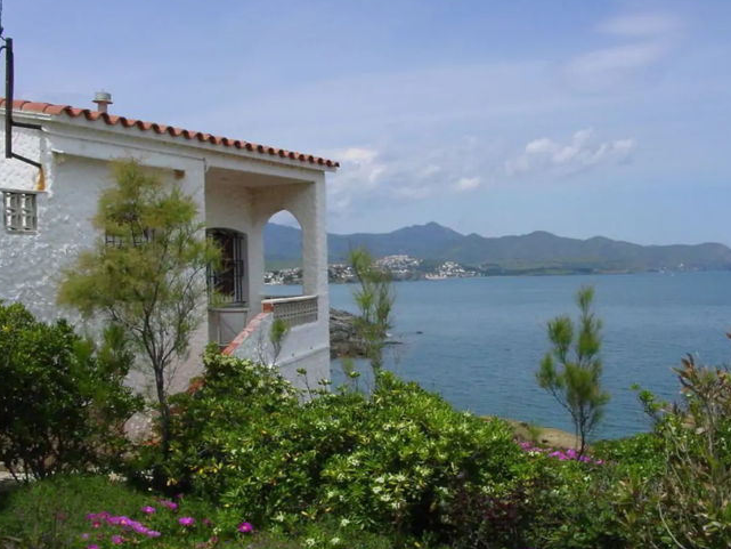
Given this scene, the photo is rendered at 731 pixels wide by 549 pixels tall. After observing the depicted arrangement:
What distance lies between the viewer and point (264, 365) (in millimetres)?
11028

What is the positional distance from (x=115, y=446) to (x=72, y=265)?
2521 millimetres

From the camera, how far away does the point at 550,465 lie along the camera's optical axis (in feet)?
23.0

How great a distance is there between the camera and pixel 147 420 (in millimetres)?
10949

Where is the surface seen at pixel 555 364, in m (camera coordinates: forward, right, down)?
(10.29, 2.44, 1.16)

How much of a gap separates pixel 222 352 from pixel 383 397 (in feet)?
12.9

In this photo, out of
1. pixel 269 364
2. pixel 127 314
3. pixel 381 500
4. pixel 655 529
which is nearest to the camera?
pixel 655 529

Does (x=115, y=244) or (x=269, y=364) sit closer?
(x=115, y=244)

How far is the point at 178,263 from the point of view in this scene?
886 centimetres

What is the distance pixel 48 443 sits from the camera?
805 centimetres

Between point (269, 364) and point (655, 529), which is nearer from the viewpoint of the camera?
point (655, 529)

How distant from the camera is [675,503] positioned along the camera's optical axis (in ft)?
17.8

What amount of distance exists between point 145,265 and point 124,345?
0.98m

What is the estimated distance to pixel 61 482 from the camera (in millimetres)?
7497

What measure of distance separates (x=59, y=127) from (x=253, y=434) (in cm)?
458

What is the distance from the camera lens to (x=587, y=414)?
33.1ft

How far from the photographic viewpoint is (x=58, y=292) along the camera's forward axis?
356 inches

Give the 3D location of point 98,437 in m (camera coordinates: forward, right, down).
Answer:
(8.38, -2.76, 1.69)

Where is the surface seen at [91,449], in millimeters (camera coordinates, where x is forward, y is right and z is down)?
(8361, -2826, 1802)

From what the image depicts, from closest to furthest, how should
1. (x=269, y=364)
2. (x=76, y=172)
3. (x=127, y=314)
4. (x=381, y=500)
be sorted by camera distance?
(x=381, y=500) < (x=127, y=314) < (x=76, y=172) < (x=269, y=364)

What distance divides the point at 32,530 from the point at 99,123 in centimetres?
559

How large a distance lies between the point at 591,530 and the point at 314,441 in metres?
2.90

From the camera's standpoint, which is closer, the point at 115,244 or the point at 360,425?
the point at 360,425
